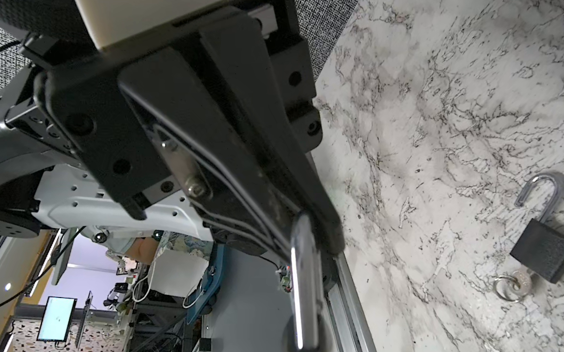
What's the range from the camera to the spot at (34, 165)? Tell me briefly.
Seen from the camera, the spot at (34, 165) lies at a depth of 31.6 cm.
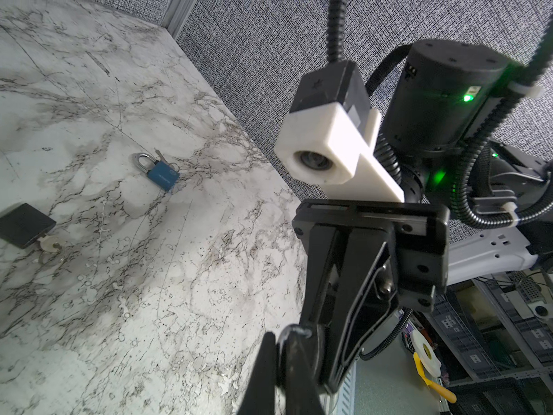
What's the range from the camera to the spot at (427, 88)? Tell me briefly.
Seen from the camera, the spot at (427, 88) lies at a depth of 15.2 cm.
